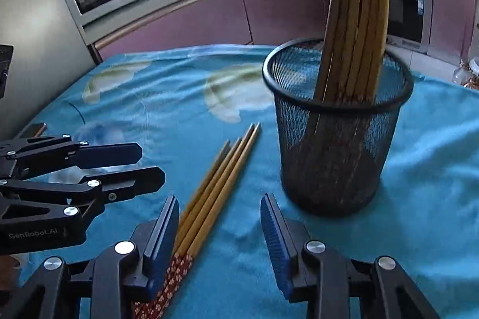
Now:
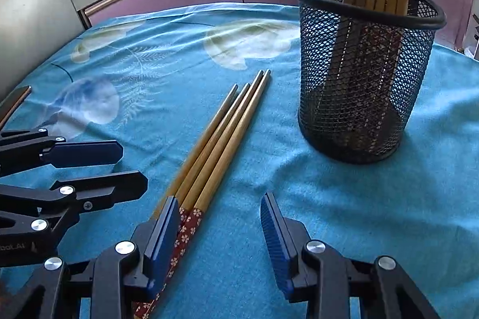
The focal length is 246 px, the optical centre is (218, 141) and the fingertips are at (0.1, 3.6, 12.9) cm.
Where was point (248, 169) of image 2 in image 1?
[233, 220]
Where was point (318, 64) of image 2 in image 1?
[294, 140]
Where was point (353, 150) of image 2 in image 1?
[326, 206]
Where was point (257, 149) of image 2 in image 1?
[242, 202]
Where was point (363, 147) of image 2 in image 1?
[334, 203]
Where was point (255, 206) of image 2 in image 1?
[237, 252]
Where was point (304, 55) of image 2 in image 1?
[280, 132]
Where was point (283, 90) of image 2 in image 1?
[271, 144]
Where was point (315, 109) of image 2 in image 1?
[293, 170]
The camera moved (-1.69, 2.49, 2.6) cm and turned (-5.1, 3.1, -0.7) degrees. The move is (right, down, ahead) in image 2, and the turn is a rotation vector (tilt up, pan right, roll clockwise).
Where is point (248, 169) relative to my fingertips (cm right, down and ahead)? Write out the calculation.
Same point in image 1: (233, 220)
Lens distortion: small
Corrected for the turn = (233, 220) rotated by (5.1, -3.1, 0.7) degrees = (219, 196)
Parallax in x = 219 - 248 = -29 px
Pixels from centre = 219 - 218 = 1 px
Depth = (focal length * move right - pixels from centre * move ahead) / parallax = (246 * (-1.69) - 1 * 2.6) / (-29) = (-415.74 - 2.6) / (-29) = -418.34 / (-29) = 14.4 cm
Right of the camera = (x - centre x) * depth / focal length = (248 - 218) * 14.4 / 246 = 1.8 cm
Down from the camera = (y - centre y) * depth / focal length = (169 - 141) * 14.4 / 246 = 1.6 cm
From the fingertips = (right, down, depth) - fingertips = (1.8, 1.6, 14.4) - (0.1, 3.6, 12.9) = (1.7, -2.0, 1.5) cm
Is that point where the fingertips would close? no
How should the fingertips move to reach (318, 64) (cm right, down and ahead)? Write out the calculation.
Same point in image 1: (294, 140)
Lens distortion: too large to triangulate
Depth ~ 11.6 cm
Right of the camera ~ 5.2 cm
Down from the camera ~ -4.0 cm
From the fingertips = (right, down, depth) - fingertips = (5.2, -4.0, 11.6) - (0.1, 3.6, 12.9) = (5.1, -7.6, -1.3) cm
Is that point where the fingertips would close? no
